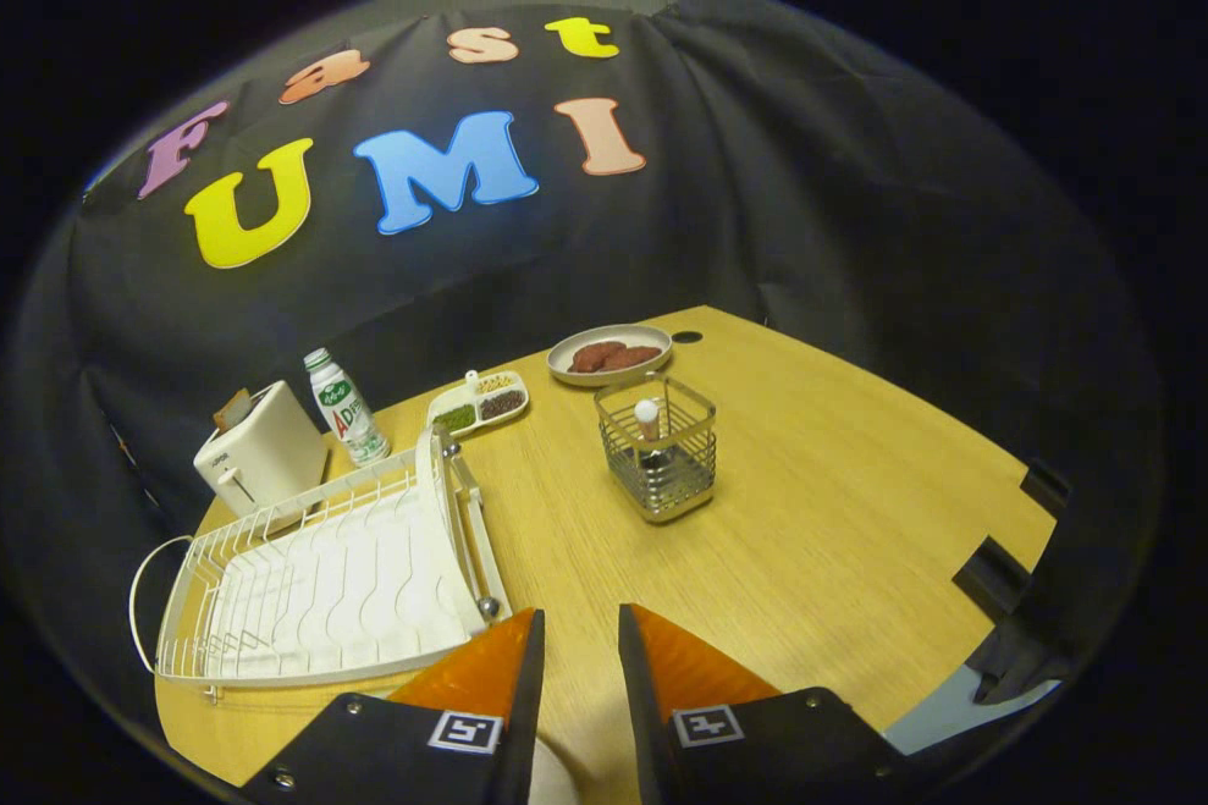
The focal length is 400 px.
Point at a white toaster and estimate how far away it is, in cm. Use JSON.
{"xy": [263, 459], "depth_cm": 37.3}
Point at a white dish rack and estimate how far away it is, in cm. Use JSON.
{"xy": [340, 584], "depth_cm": 32.2}
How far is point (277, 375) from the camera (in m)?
0.649
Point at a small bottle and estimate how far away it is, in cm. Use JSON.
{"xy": [340, 401], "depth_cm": 45.1}
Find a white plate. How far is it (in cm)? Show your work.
Position in the image: (633, 334)
Edge pixels: (550, 369), (671, 339)
Size in pixels = sqrt((671 - 550)^2 + (369 - 339)^2) = 125 px
Actual size: about 19.6 cm
Depth = focal length * actual size / size in pixels = 400 * 19.6 / 125 = 62.7 cm
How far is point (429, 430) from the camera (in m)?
0.297
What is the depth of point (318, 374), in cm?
42.8
